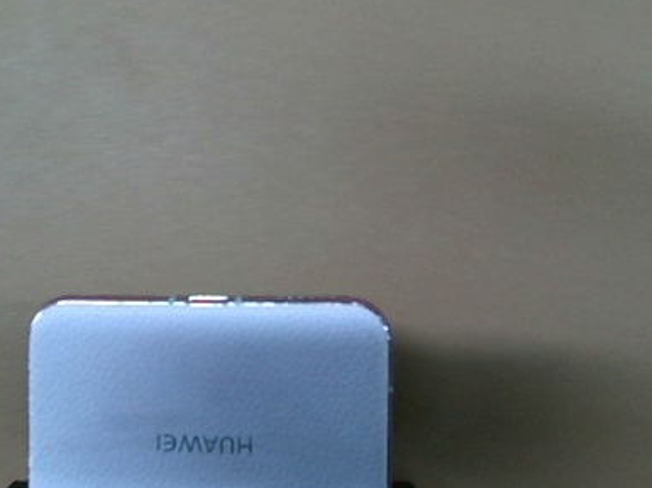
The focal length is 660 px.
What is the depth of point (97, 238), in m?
0.179
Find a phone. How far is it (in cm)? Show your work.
Location: (210, 431)
Edges: (29, 475), (388, 475)
Size in pixels = 388 − 29 = 359 px
Physical size ≈ 7.5 cm
Depth = focal length × physical size / size in pixels = 660 × 7.5 / 359 = 13.8 cm
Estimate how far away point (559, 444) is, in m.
0.181
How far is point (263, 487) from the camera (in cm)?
13.5
